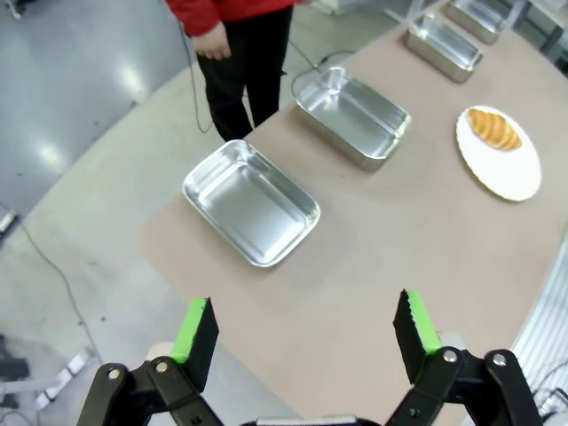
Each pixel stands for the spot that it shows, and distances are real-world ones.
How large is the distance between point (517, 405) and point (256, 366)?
41.0 cm

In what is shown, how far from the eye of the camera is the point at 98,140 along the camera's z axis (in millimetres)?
1612

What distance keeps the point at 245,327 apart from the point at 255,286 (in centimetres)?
6.3

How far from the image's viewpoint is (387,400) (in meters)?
0.41

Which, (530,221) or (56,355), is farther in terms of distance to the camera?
(56,355)

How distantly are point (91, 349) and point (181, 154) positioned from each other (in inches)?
41.93

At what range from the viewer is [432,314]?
0.45 metres

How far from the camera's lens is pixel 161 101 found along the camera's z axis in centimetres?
169.4

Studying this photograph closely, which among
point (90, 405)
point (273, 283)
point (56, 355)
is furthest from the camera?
point (56, 355)

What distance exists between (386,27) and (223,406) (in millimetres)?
2473

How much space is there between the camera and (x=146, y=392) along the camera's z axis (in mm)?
86

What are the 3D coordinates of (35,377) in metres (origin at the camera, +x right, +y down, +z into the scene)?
(-1.274, 0.820, 1.141)

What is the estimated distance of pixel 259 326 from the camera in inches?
17.55

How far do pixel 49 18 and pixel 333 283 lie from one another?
1.79 m

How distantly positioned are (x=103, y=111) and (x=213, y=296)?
1.75 m

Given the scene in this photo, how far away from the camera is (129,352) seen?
1.23m

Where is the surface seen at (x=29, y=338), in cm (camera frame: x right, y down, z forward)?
(-132.9, 63.1, 121.4)

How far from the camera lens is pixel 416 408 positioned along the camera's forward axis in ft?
0.23

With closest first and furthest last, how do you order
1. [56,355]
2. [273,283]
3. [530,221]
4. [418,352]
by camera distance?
[418,352]
[273,283]
[530,221]
[56,355]

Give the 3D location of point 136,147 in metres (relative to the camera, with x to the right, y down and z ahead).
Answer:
(-0.800, -0.378, 1.589)

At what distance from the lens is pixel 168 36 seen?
6.173 feet

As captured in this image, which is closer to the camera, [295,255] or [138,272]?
[295,255]

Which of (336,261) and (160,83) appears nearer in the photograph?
(336,261)
